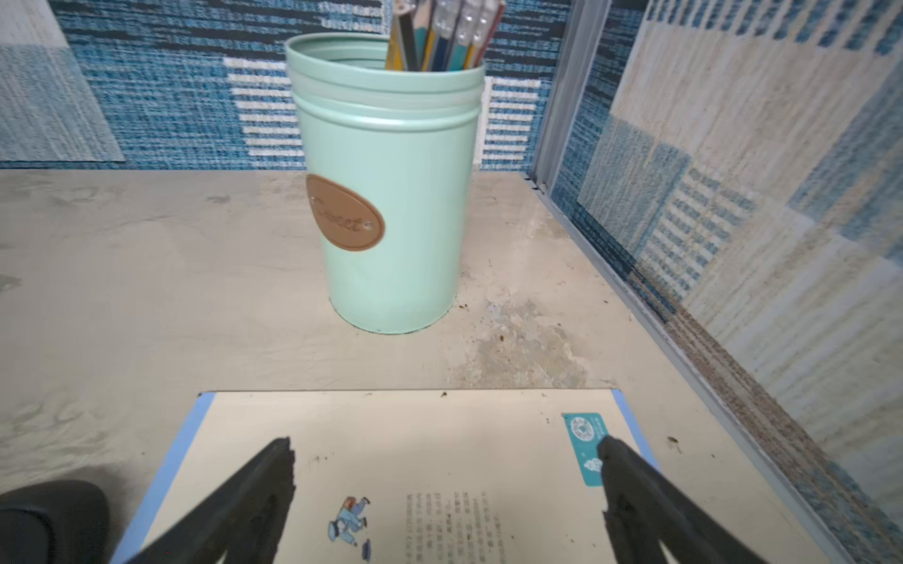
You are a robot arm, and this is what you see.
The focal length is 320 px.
> State whether the printed booklet seen at 415,424 appears left or right of the gripper.
Left.
> Gripper vs the mint-green pencil cup seen at 391,195 in the camera picture: move up or move down to point straight at it?
Up.
> What's the along-axis gap between the gripper tips and the printed booklet seen at 415,424?
0.067 m.
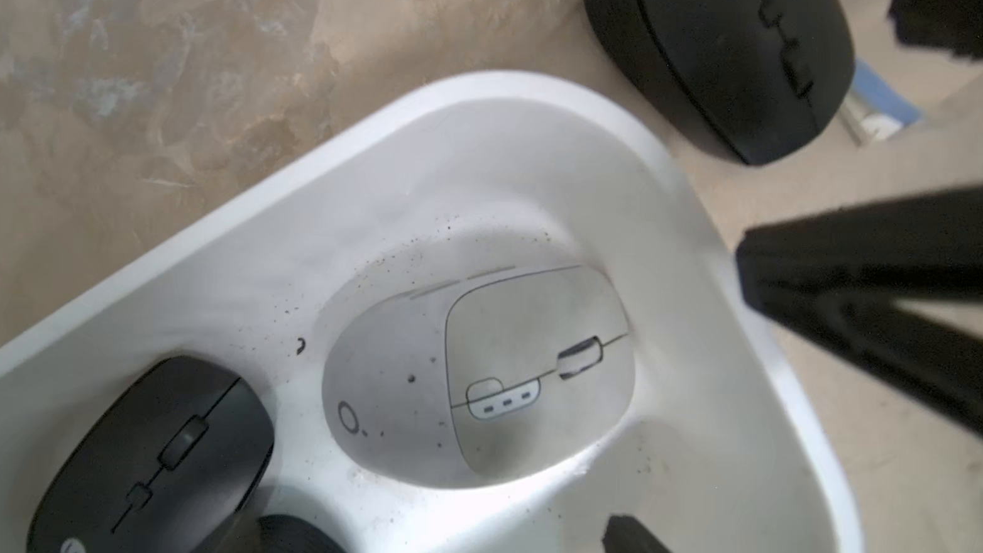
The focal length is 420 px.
> State whether the flat black mouse seen at 152,486 appears left or right of the gripper.
Left.
> Gripper vs the grey mouse seen at 479,381 in the camera picture: move up or move down to point straight at it?
Up.
> What's the along-axis gap between the gripper tips and the grey mouse seen at 479,381?
0.039 m.
